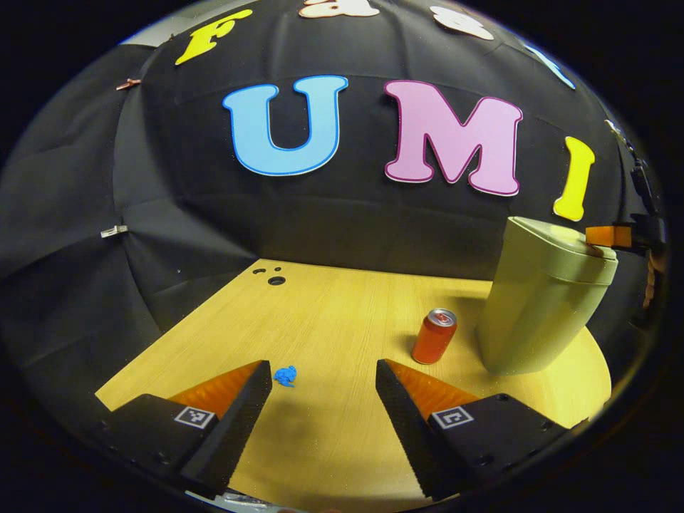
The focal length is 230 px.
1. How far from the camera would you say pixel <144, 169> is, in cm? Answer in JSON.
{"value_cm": 50.9}
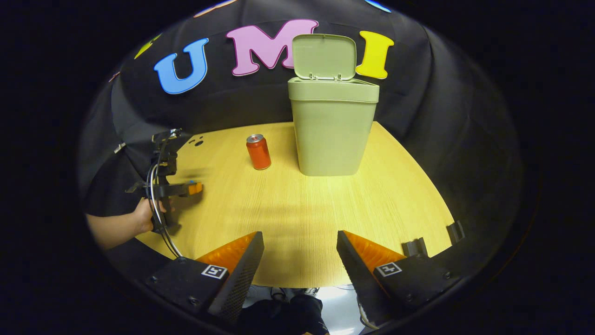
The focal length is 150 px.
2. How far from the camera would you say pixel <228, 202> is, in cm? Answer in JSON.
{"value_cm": 38.7}
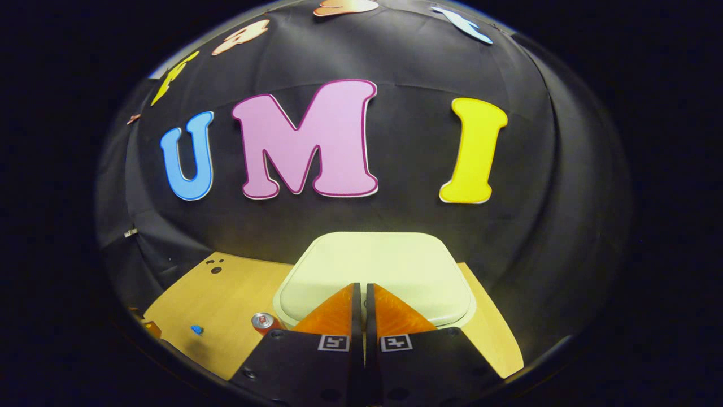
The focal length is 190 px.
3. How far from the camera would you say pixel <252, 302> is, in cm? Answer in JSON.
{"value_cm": 41.4}
